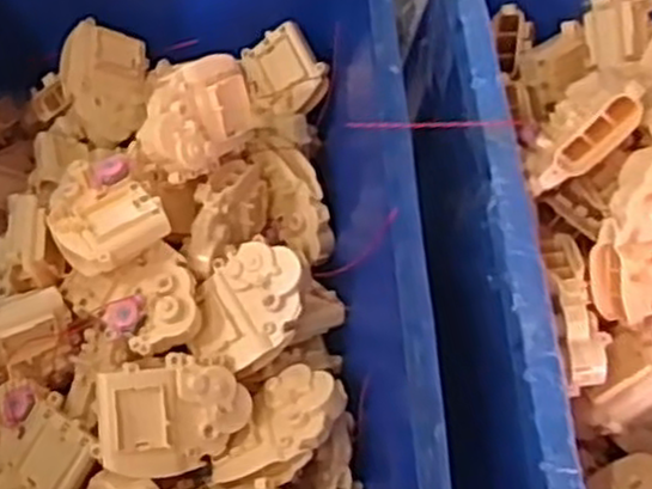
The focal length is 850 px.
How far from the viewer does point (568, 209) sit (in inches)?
24.32

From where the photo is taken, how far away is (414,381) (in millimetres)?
492

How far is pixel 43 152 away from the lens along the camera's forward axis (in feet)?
2.038

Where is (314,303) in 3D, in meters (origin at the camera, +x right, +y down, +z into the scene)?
(-0.010, 0.040, 0.588)

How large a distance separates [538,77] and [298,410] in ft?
1.038

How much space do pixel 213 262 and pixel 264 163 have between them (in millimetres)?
106

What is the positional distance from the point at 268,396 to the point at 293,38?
0.302 metres

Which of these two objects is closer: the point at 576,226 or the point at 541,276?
the point at 541,276

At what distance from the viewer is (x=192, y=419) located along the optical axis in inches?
20.57

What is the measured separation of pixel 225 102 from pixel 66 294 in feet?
0.576

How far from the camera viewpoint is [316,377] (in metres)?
0.551

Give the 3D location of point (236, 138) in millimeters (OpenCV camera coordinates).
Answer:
(-66, -76, 618)

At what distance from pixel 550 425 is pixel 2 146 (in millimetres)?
476

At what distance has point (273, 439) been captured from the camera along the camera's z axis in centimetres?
53.5

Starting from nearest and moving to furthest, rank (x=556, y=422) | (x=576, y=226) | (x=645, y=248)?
(x=556, y=422)
(x=645, y=248)
(x=576, y=226)

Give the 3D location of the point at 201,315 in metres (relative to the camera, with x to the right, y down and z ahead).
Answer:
(-0.083, 0.047, 0.565)

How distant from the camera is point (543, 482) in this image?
0.485m

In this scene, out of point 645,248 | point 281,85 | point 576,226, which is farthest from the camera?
point 281,85

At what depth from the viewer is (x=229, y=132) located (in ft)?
1.999

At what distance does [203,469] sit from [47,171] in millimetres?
246

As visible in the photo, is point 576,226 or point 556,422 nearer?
point 556,422

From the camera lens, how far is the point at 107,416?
0.497 m
